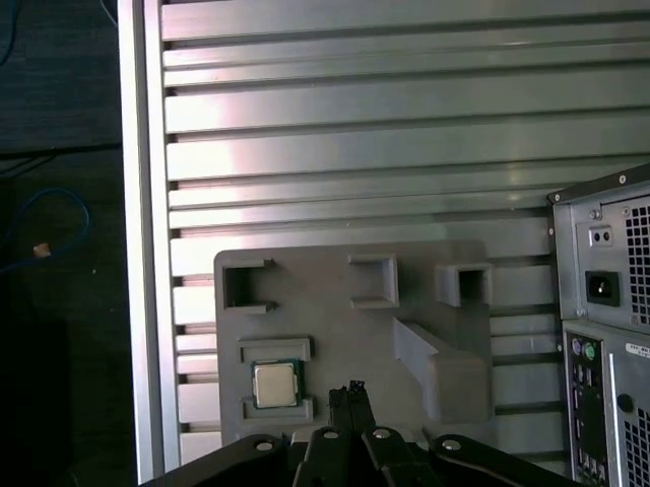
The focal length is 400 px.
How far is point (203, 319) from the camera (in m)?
0.329
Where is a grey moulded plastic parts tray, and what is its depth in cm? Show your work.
Position in the image: (330, 317)
Opposite edges: (220, 346), (490, 341)
Size in pixels = √((490 - 220)² + (346 - 341)²) = 270 px
Physical size ≈ 21.7 cm
Distance = focal length · physical size / size in pixels = 400 · 21.7 / 270 = 32.1 cm
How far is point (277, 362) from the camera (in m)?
0.308
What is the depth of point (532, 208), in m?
0.329
